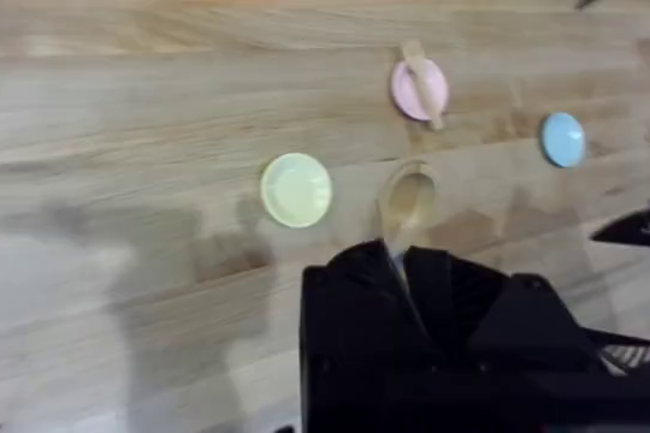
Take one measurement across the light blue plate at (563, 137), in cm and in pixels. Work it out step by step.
Real size ~ 7.7 cm
Edge pixels: (563, 113), (563, 166)
Apparent size = 166 - 113 = 53 px
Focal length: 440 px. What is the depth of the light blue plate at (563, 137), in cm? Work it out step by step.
Distance = focal length * real size / apparent size = 440 * 7.7 / 53 = 63.9 cm
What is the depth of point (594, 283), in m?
0.64
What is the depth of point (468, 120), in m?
0.58
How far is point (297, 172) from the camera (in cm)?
47.3
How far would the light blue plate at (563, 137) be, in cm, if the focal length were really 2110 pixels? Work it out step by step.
Distance = focal length * real size / apparent size = 2110 * 7.7 / 53 = 306.5 cm
